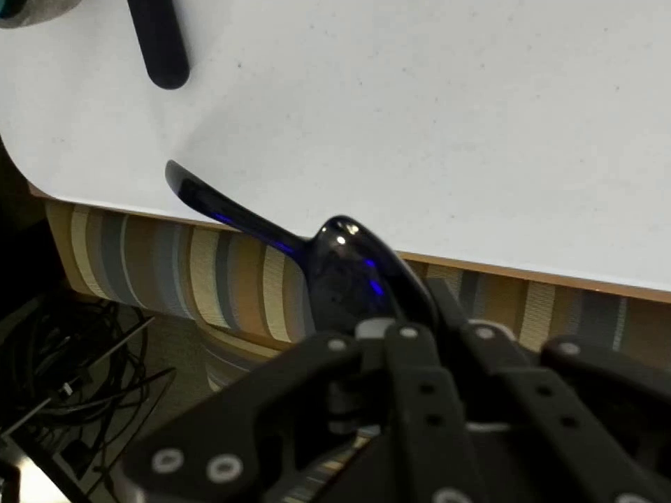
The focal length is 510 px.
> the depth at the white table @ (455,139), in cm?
27.0 cm
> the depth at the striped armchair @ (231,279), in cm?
43.4 cm
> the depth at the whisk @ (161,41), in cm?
27.6 cm
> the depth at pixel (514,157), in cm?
26.5 cm
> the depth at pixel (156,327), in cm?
70.7 cm
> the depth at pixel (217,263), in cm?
43.4 cm
